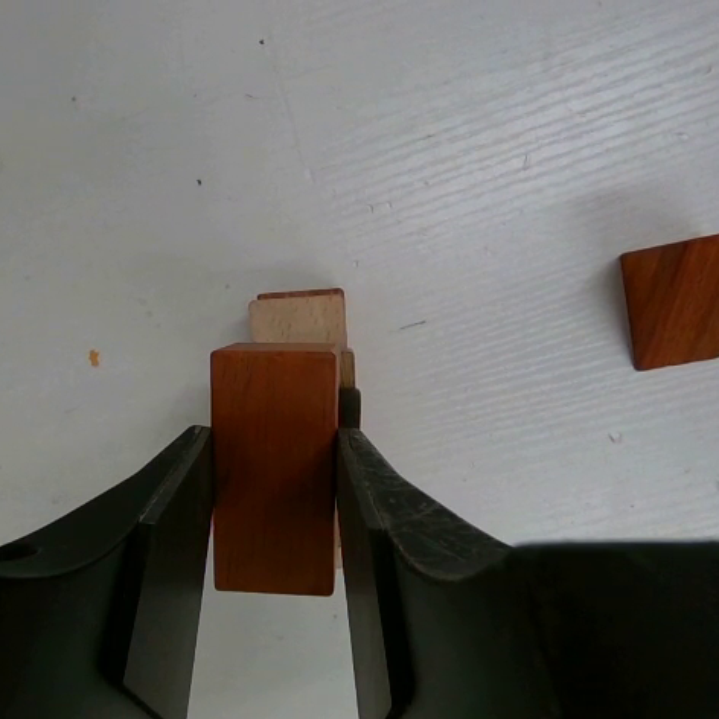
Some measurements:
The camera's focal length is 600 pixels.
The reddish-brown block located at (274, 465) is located 11mm from the end effector's fingertips.
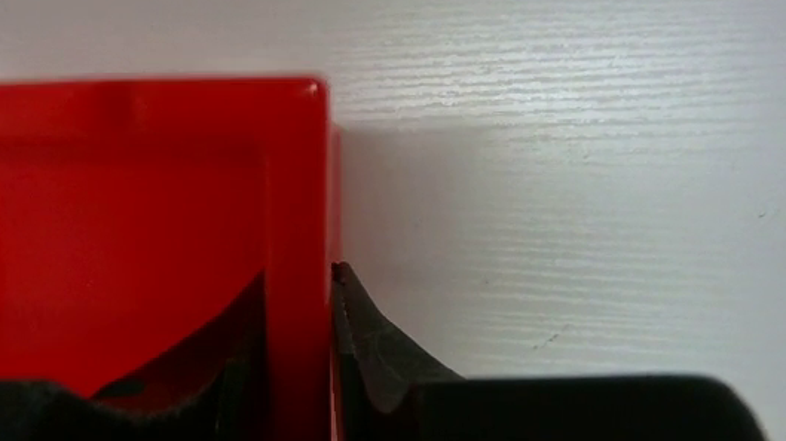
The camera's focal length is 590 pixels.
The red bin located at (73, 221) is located 79mm from the end effector's fingertips.
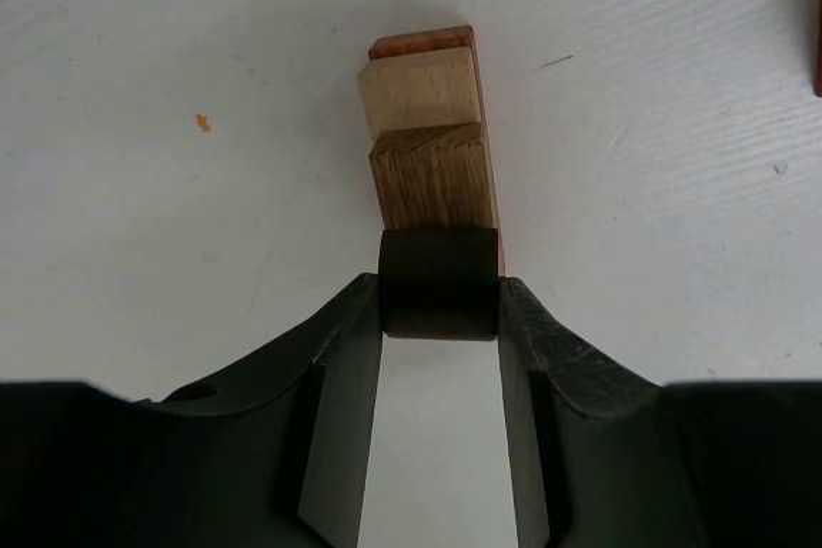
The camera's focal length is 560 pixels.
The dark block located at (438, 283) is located 9mm from the end effector's fingertips.
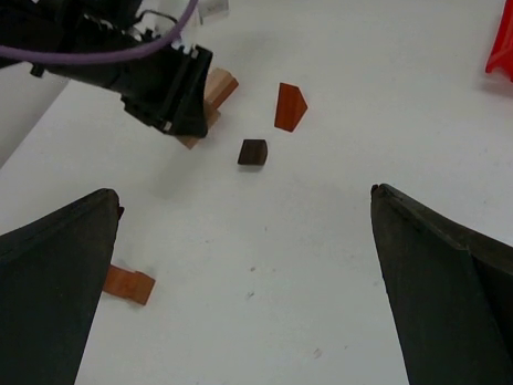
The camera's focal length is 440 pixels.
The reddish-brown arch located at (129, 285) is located 402mm from the end effector's fingertips.
